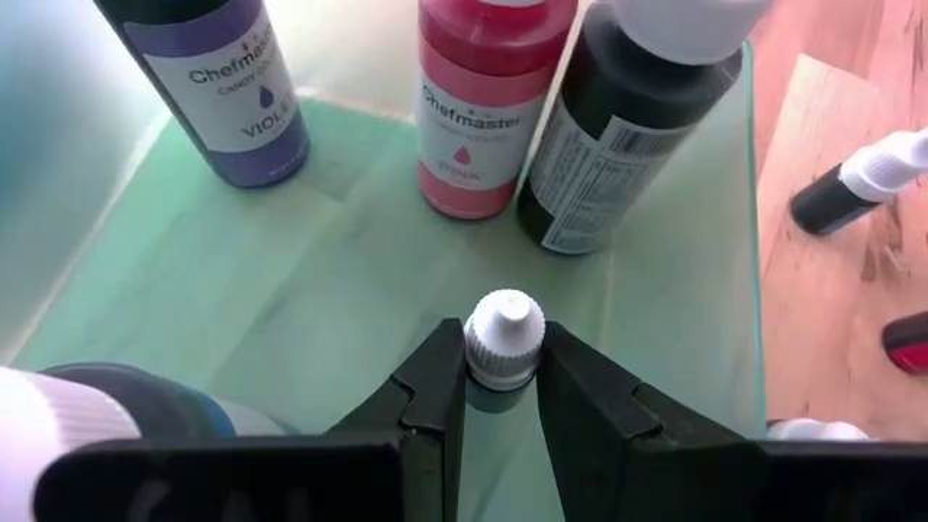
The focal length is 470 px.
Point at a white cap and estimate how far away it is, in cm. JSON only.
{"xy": [503, 364], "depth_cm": 9.2}
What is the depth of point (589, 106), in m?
0.11
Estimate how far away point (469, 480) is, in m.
0.13
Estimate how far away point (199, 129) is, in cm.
13.4
